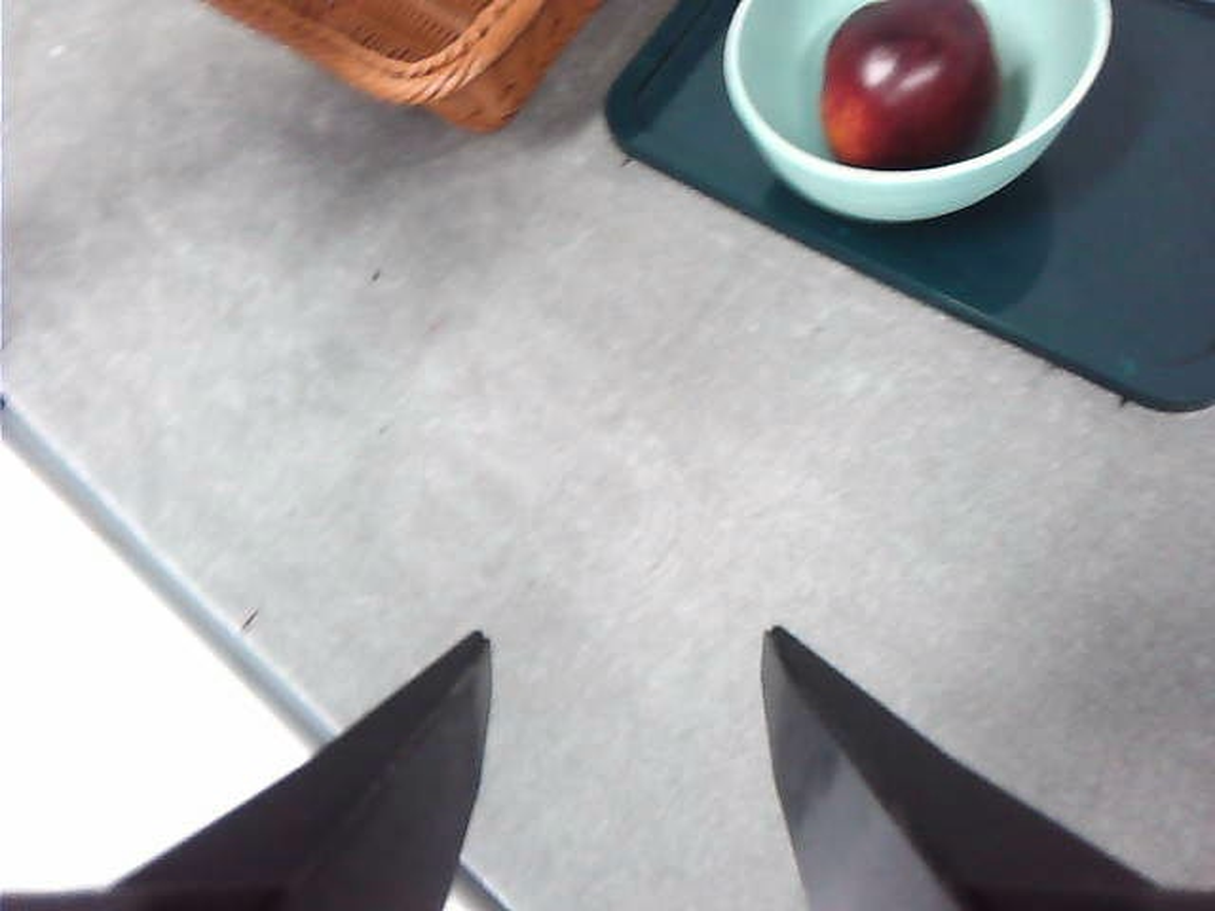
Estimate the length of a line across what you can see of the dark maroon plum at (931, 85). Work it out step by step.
True size ≈ 5.8 cm
Edges: (822, 85), (999, 85)
Size in the image = 999 - 822 = 177 px
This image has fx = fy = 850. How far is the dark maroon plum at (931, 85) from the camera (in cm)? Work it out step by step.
Depth = focal length × true size / size in the image = 850 × 5.8 / 177 = 27.9 cm
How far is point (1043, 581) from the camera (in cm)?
27.1
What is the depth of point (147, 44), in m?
0.485
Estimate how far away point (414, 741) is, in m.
0.090
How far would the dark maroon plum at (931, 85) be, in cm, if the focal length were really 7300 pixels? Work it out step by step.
Depth = focal length × true size / size in the image = 7300 × 5.8 / 177 = 239.2 cm
